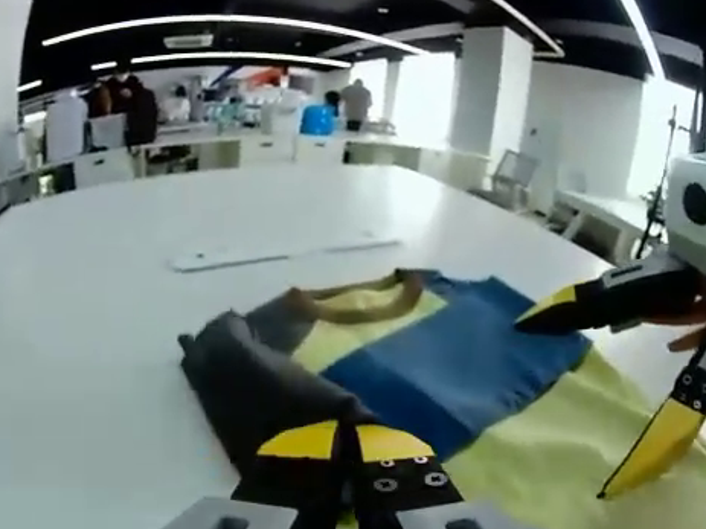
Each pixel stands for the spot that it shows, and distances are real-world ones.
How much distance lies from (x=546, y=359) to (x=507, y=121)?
4145mm

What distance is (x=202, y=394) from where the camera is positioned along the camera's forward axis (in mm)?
176

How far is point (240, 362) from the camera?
179 millimetres

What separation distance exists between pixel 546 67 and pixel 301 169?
4.765 m

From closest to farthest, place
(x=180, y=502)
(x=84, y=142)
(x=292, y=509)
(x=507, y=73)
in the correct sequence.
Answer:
(x=292, y=509) → (x=180, y=502) → (x=84, y=142) → (x=507, y=73)

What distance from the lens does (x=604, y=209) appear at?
1561mm

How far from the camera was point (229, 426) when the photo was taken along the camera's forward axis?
155 millimetres

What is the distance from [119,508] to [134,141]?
2234mm

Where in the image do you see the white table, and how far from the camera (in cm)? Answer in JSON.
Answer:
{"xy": [69, 323], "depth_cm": 21.0}

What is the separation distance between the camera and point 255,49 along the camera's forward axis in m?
4.928

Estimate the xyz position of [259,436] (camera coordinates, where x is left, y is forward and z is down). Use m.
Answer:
(0.046, 0.141, 0.086)

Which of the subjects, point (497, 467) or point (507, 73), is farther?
point (507, 73)

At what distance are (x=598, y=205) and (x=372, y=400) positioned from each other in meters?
2.192

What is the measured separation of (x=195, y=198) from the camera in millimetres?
564

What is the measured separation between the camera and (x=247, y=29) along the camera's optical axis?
4333 millimetres

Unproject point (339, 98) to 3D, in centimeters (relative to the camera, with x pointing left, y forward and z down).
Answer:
(15.8, 374.6, -212.6)

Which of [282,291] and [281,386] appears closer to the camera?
[281,386]

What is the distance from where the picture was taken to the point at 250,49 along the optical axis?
4882 mm
